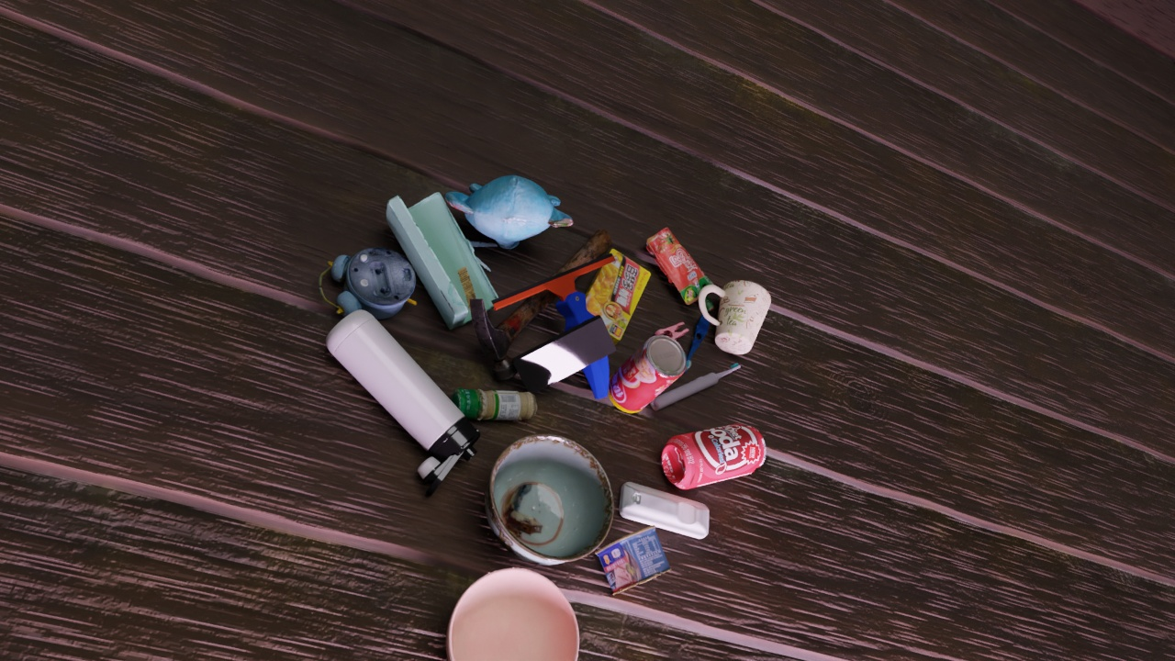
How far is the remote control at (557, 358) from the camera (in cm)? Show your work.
Opposite edges: (520, 379), (608, 332)
Real size across the line of sight ≈ 13.4 cm
Size in pixels = √((608 − 520)² + (379 − 332)²) = 100 px
Focal length ≈ 840 px
Distance = focal length × real size ÷ size in pixels = 840 × 13.4 ÷ 100 = 112.6 cm
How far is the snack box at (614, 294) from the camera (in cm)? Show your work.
Opposite edges: (645, 268), (609, 334)
Real size across the line of sight ≈ 11.5 cm
Size in pixels = √((645 − 609)² + (334 − 268)²) = 75 px
Distance = focal length × real size ÷ size in pixels = 840 × 11.5 ÷ 75 = 128.8 cm
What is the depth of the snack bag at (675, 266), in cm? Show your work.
Opposite edges: (650, 236), (696, 301)
Real size across the line of sight ≈ 13.1 cm
Size in pixels = √((696 − 650)² + (301 − 236)²) = 80 px
Distance = focal length × real size ÷ size in pixels = 840 × 13.1 ÷ 80 = 137.6 cm
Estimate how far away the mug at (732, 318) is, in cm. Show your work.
Opposite edges: (736, 280), (736, 355)
Real size across the line of sight ≈ 12.0 cm
Size in pixels = 355 − 280 = 75 px
Distance = focal length × real size ÷ size in pixels = 840 × 12.0 ÷ 75 = 134.4 cm
